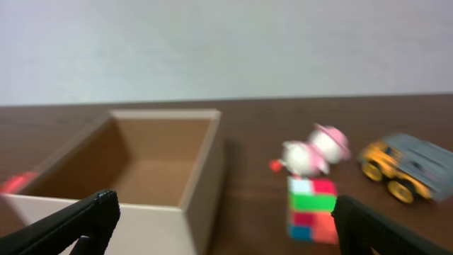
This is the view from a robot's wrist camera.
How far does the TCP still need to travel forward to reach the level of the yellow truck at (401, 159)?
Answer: approximately 17.6 centimetres
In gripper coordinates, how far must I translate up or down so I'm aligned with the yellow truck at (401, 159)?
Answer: down: 8.7 centimetres
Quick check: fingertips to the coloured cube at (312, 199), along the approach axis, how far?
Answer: approximately 12.6 centimetres
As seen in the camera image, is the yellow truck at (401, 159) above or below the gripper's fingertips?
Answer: above
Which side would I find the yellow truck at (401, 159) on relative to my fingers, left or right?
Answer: right
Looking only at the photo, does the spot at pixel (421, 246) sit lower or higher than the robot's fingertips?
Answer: lower
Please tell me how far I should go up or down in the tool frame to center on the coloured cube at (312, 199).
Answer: down: 10.8 centimetres
